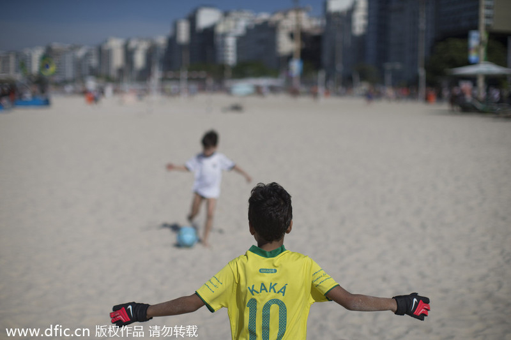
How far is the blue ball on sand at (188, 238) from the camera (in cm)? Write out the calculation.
Endpoints: (187, 226), (187, 247)
Physical span ≈ 26.1 cm
Span in pixels = 247 - 226 = 21 px
Focal length ≈ 500 px
Depth = focal length * physical span / span in pixels = 500 * 26.1 / 21 = 621.4 cm
